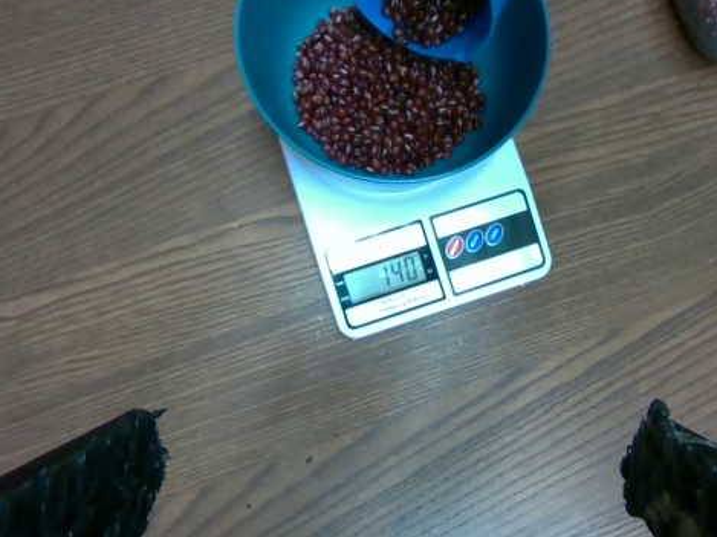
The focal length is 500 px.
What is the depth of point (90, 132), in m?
0.35
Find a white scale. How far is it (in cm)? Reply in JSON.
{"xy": [428, 245], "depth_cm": 33.6}
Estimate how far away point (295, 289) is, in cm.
34.6
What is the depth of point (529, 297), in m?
0.36
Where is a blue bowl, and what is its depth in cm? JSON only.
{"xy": [279, 11], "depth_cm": 29.2}
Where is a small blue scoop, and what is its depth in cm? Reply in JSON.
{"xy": [459, 48], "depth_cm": 31.8}
